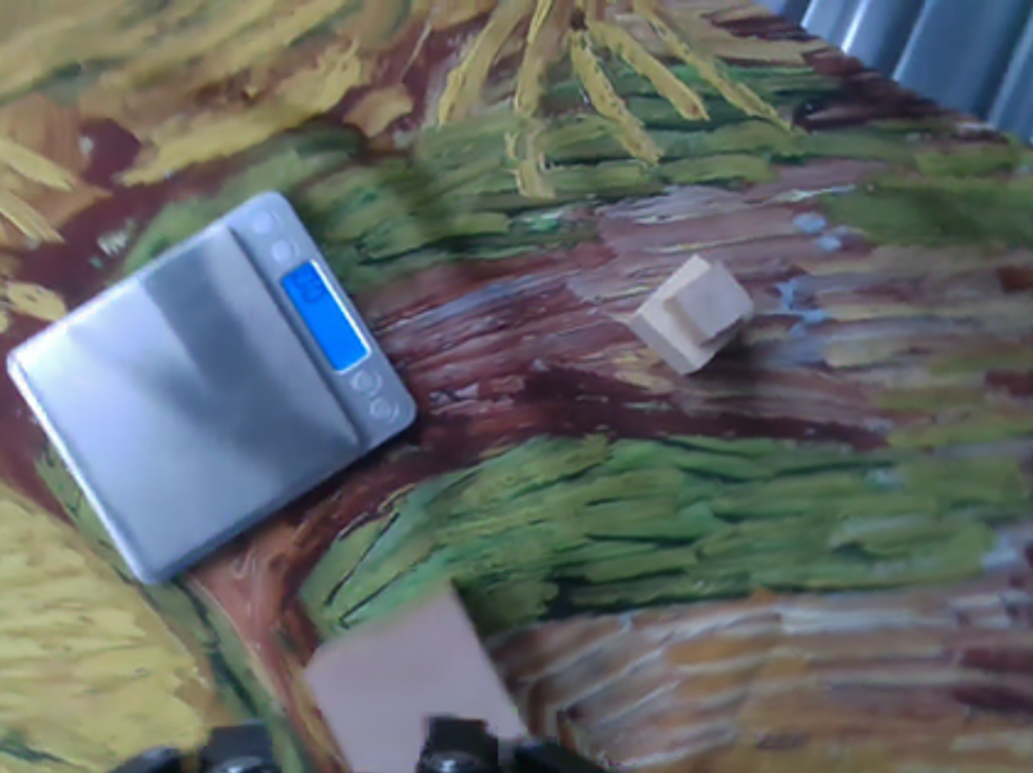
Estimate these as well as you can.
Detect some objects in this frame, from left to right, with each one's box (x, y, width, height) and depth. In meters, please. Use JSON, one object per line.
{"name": "silver digital scale", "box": [7, 194, 410, 390], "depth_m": 0.422}
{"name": "small wooden block", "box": [628, 255, 125, 118], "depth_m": 0.376}

